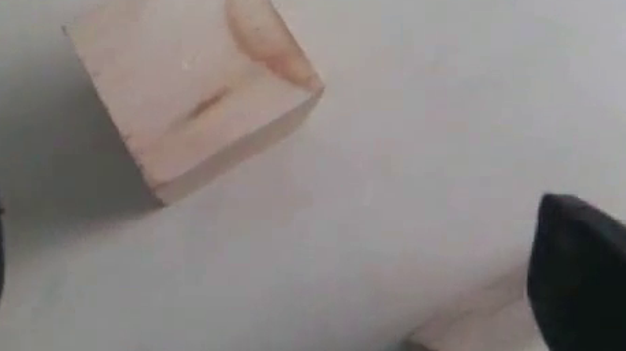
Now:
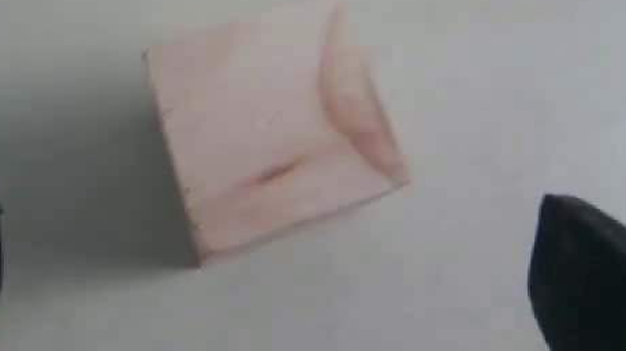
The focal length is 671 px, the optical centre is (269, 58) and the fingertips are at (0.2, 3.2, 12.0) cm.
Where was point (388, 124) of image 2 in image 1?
[297, 43]
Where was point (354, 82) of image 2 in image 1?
[258, 13]
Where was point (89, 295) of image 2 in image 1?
[66, 251]
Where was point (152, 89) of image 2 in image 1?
[79, 58]
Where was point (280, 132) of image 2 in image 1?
[201, 70]
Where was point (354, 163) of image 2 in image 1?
[273, 83]
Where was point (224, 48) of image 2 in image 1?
[136, 7]
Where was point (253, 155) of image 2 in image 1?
[181, 94]
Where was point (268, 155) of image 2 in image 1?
[195, 91]
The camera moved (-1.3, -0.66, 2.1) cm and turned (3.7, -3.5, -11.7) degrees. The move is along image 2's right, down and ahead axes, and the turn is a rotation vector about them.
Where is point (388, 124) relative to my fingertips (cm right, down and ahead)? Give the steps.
Same point in image 1: (297, 43)
Lens distortion: small
With the camera's turn undone = (297, 43) rotated by (-3.7, 3.5, 11.7) degrees = (336, 96)
Shift in x = 336 - 388 = -52 px
Pixels from centre = 336 - 269 = 67 px
Depth = (focal length * move right - pixels from centre * move ahead) / shift = (671 * (-1.3) - 67 * 2.1) / (-52) = (-872.3 - 140.7) / (-52) = -1013 / (-52) = 19.5 cm
Right of the camera = (x - centre x) * depth / focal length = (388 - 269) * 19.5 / 671 = 3.5 cm
Down from the camera = (y - centre y) * depth / focal length = (124 - 58) * 19.5 / 671 = 1.9 cm
Offset = (right, down, depth) - fingertips = (3.5, 1.9, 19.5) - (0.2, 3.2, 12.0) = (3.3, -1.3, 7.5) cm
Between the fingers? no
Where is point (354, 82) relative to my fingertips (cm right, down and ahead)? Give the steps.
Same point in image 1: (258, 13)
Lens distortion: small
With the camera's turn undone = (258, 13) rotated by (-3.7, 3.5, 11.7) degrees = (304, 59)
Shift in x = 304 - 354 = -50 px
Pixels from centre = 304 - 269 = 35 px
Depth = (focal length * move right - pixels from centre * move ahead) / shift = (671 * (-1.3) - 35 * 2.1) / (-50) = (-872.3 - 73.5) / (-50) = -945.8 / (-50) = 18.9 cm
Right of the camera = (x - centre x) * depth / focal length = (354 - 269) * 18.9 / 671 = 2.4 cm
Down from the camera = (y - centre y) * depth / focal length = (82 - 58) * 18.9 / 671 = 0.7 cm
Offset = (right, down, depth) - fingertips = (2.4, 0.7, 18.9) - (0.2, 3.2, 12.0) = (2.2, -2.5, 6.9) cm
Between the fingers? no
